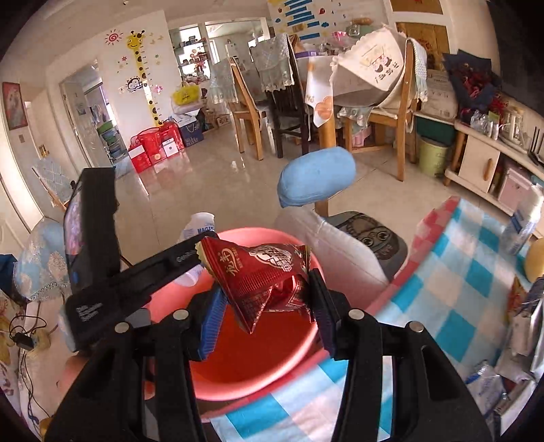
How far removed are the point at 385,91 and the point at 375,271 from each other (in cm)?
113.8

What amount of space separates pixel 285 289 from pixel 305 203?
17.18 inches

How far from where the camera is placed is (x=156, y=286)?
109mm

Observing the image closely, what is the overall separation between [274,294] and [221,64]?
171.3 cm

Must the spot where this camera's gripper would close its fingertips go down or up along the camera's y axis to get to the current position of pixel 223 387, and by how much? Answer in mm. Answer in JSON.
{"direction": "down", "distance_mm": 106}

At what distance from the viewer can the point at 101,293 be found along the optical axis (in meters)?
0.084

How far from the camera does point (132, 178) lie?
2304mm

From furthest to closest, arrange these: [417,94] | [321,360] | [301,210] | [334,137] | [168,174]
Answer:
[168,174]
[334,137]
[417,94]
[301,210]
[321,360]

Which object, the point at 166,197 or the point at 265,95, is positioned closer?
the point at 265,95

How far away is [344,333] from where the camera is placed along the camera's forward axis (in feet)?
0.233

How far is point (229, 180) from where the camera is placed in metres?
1.560

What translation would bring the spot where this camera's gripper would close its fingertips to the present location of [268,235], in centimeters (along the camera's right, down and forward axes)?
(-0.1, -1.9, 14.5)

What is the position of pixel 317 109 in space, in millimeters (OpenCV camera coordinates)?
(282, -643, 1049)

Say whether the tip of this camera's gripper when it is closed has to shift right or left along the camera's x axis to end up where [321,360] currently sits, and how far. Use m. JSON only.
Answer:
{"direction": "right", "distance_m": 0.054}

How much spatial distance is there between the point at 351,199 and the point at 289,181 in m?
0.756

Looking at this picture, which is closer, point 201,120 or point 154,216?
point 154,216

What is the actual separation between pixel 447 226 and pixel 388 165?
1253 millimetres

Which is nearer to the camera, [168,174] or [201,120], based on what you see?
[168,174]

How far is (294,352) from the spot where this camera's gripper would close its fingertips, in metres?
0.080

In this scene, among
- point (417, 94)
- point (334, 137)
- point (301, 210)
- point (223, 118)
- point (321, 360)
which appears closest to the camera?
point (321, 360)

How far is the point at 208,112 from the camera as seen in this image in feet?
9.427

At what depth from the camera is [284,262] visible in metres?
0.108

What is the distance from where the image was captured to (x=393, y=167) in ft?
4.173

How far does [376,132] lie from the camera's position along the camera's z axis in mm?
1533

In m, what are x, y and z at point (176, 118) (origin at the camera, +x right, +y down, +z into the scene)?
(-1.361, -1.532, 2.579)

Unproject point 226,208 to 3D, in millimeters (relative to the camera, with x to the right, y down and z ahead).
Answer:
(-265, -84, 1283)

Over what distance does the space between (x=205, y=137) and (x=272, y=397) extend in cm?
315.5
